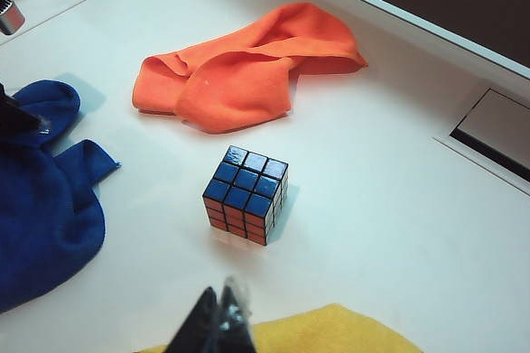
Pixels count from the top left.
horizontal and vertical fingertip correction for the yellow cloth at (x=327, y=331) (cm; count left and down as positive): (-5.6, 19.3)
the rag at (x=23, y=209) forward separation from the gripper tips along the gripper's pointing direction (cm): 22.5
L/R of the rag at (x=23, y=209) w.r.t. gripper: left
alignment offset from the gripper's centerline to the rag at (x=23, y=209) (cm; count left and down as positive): (21.6, 17.9)
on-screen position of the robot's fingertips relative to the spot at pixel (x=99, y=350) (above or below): above
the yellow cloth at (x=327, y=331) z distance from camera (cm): 29.6
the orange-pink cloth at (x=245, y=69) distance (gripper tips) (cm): 39.7
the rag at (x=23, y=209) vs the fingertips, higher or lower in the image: higher
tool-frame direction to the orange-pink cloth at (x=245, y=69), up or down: down
